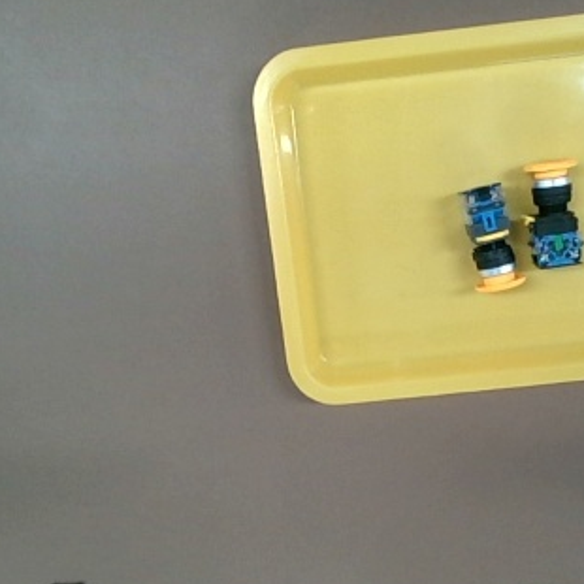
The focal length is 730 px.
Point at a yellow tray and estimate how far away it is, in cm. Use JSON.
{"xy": [375, 129], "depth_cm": 55.4}
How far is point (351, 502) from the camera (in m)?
0.61
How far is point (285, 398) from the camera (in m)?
0.60
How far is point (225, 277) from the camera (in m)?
0.58
